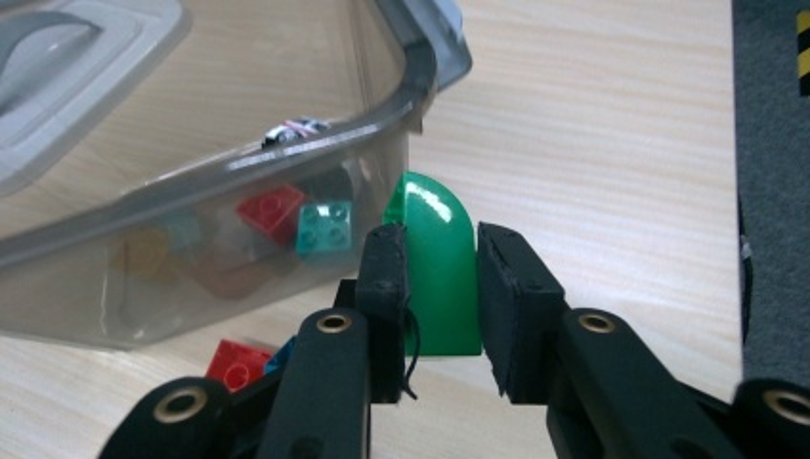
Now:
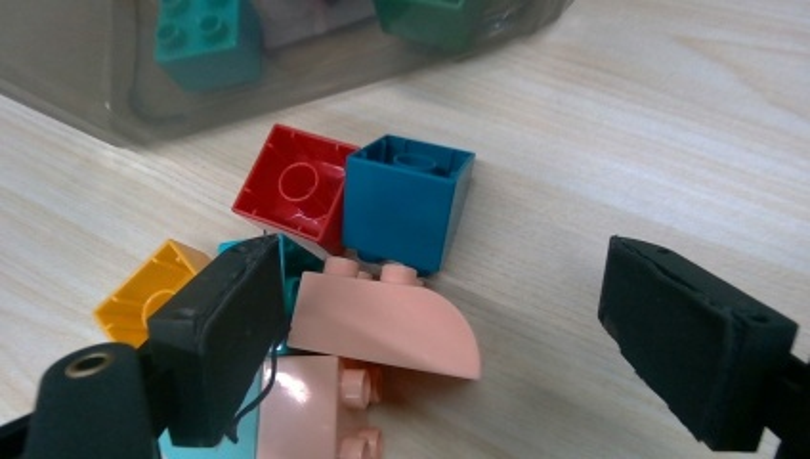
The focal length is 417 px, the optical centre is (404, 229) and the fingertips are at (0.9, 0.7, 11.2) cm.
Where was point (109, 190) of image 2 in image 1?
[103, 382]
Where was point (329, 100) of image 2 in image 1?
[260, 308]
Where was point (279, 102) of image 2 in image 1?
[227, 310]
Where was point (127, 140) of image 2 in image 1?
[118, 342]
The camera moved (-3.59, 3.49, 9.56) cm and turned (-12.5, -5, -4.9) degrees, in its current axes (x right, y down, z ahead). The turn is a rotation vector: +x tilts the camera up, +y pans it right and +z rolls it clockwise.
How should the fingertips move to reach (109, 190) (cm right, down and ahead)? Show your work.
Same point in image 1: (103, 382)
Lens distortion: small
Corrected for the turn = (103, 382) rotated by (12.5, 5, 4.9) degrees = (160, 258)
Parallax in y = 258 - 190 = 68 px
Pixels from centre = 258 - 229 = 29 px
Depth = (focal length * move down - pixels from centre * move ahead) / parallax = (417 * 3.49 - 29 * 9.56) / 68 = (1455.33 - 277.24) / 68 = 1178.09 / 68 = 17.3 cm
Right of the camera = (x - centre x) * depth / focal length = (109 - 404) * 17.3 / 417 = -12.2 cm
Down from the camera = (y - centre y) * depth / focal length = (190 - 229) * 17.3 / 417 = -1.6 cm
From the fingertips = (right, down, depth) - fingertips = (-12.2, -1.6, 17.3) - (0.9, 0.7, 11.2) = (-13.1, -2.3, 6.1) cm
Is that point where the fingertips would close? no
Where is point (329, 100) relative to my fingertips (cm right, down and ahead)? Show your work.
Same point in image 1: (260, 308)
Lens distortion: small
Corrected for the turn = (260, 308) rotated by (12.5, 5, 4.9) degrees = (299, 205)
Parallax in y = 205 - 100 = 105 px
Pixels from centre = 205 - 229 = -24 px
Depth = (focal length * move down - pixels from centre * move ahead) / parallax = (417 * 3.49 - (-24) * 9.56) / 105 = (1455.33 - (-229.44)) / 105 = 1684.77 / 105 = 16.0 cm
Right of the camera = (x - centre x) * depth / focal length = (329 - 404) * 16.0 / 417 = -2.9 cm
Down from the camera = (y - centre y) * depth / focal length = (100 - 229) * 16.0 / 417 = -4.9 cm
From the fingertips = (right, down, depth) - fingertips = (-2.9, -4.9, 16.0) - (0.9, 0.7, 11.2) = (-3.8, -5.6, 4.8) cm
Is that point where the fingertips would close? no
